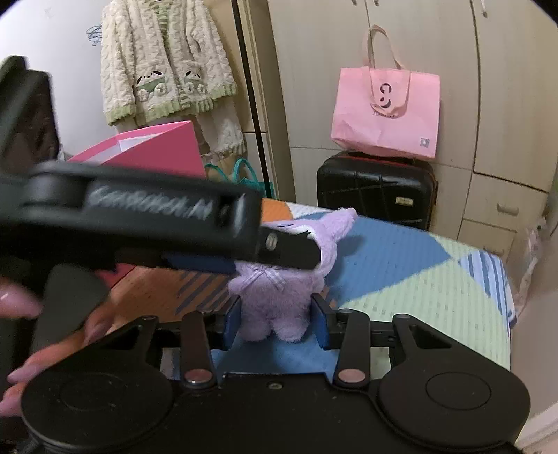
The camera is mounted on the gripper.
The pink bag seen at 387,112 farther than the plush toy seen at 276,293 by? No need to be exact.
approx. 48 centimeters
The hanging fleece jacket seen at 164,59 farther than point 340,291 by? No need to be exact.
approx. 56 centimeters
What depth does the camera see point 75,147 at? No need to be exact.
approx. 107 centimeters
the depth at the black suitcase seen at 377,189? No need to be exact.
approx. 67 centimeters
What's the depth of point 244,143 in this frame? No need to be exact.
approx. 122 centimeters
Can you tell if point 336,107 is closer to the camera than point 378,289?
no
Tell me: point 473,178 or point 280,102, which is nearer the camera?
point 473,178
